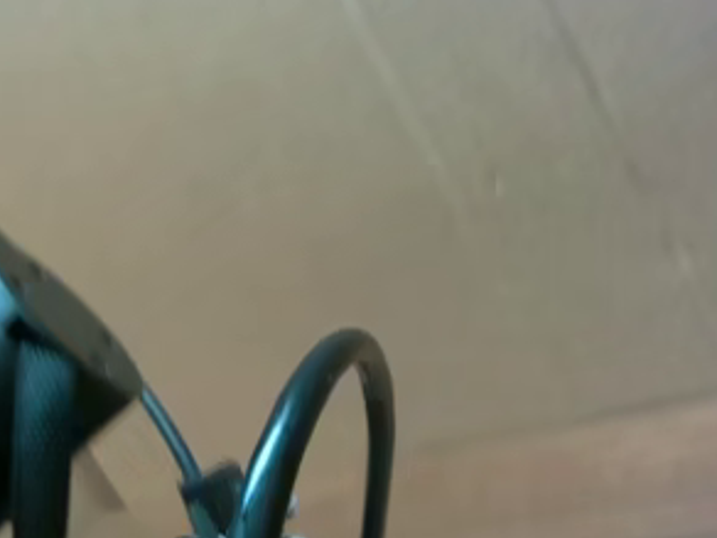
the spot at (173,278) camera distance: 0.865 m.
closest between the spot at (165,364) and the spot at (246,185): The spot at (246,185).
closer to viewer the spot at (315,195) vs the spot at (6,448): The spot at (6,448).
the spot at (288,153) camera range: 0.734 m.
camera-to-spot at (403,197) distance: 0.704 m.
